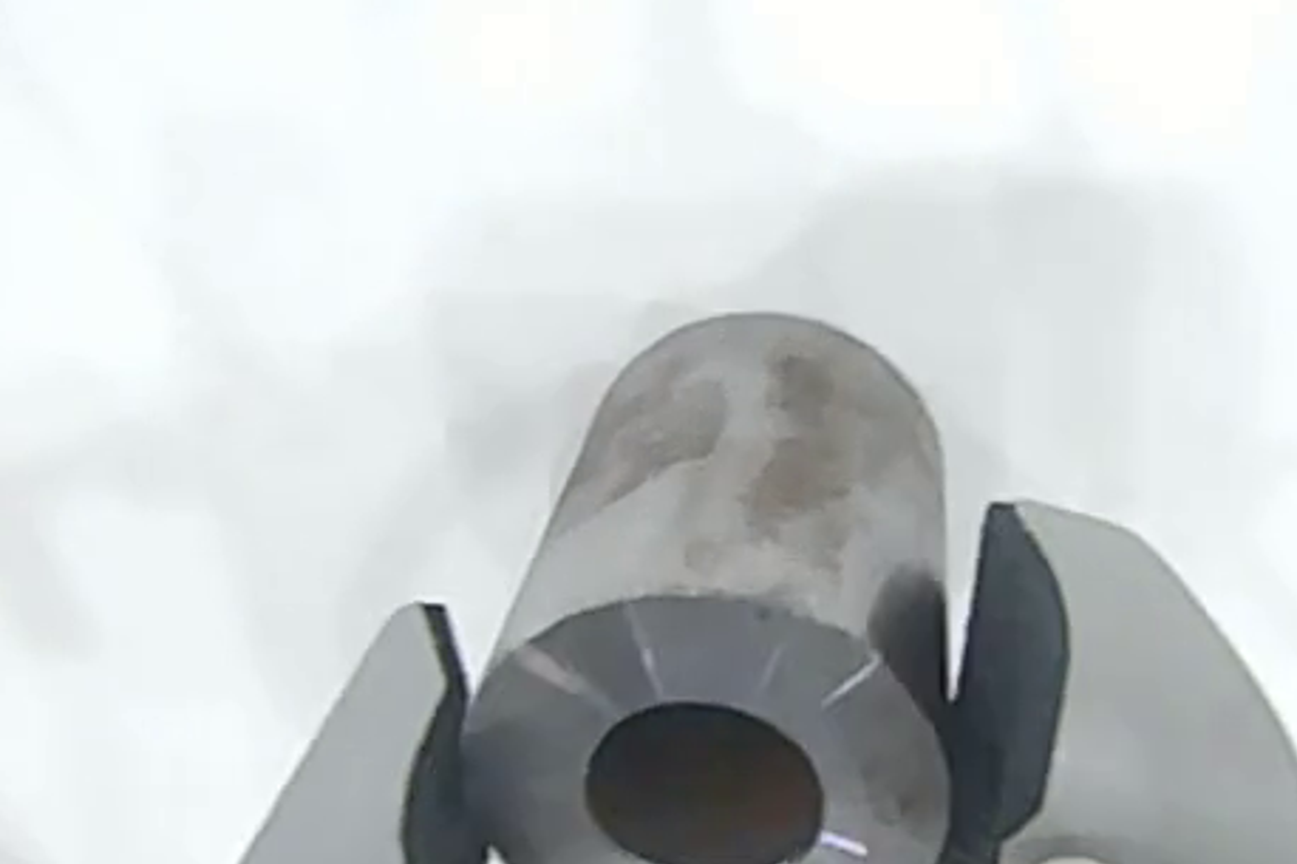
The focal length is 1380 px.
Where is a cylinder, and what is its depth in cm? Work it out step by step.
Pixel: (703, 749)
Endpoints: (499, 638), (944, 638)
Size in the image = 944 - 499 = 445 px
Actual size ≈ 3.3 cm
Depth = focal length * actual size / size in the image = 1380 * 3.3 / 445 = 10.2 cm
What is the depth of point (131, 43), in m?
0.124
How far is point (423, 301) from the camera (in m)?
0.137
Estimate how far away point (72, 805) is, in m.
0.188
